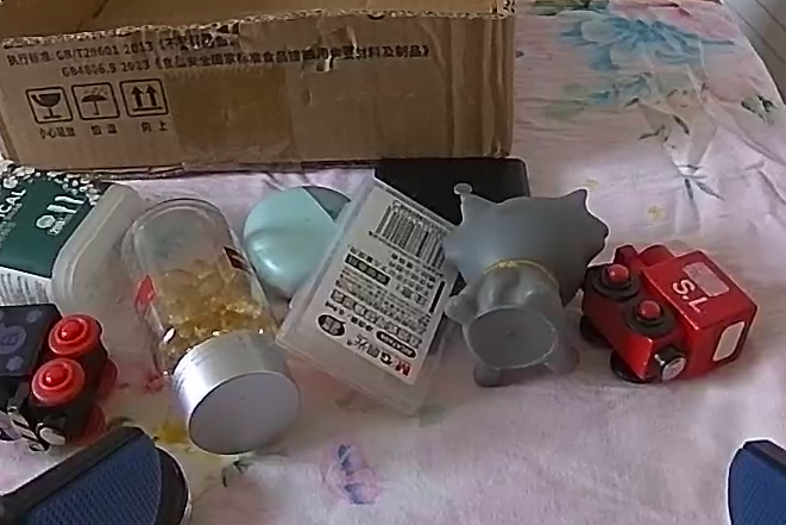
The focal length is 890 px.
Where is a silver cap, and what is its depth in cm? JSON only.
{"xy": [238, 399], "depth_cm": 27.3}
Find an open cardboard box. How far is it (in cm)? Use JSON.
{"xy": [264, 112], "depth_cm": 38.2}
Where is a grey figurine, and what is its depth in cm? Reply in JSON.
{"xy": [520, 279], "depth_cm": 29.2}
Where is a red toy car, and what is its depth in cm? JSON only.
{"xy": [668, 314], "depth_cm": 30.4}
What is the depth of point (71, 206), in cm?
32.7
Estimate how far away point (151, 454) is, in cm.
12.5
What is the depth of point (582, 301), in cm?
34.4
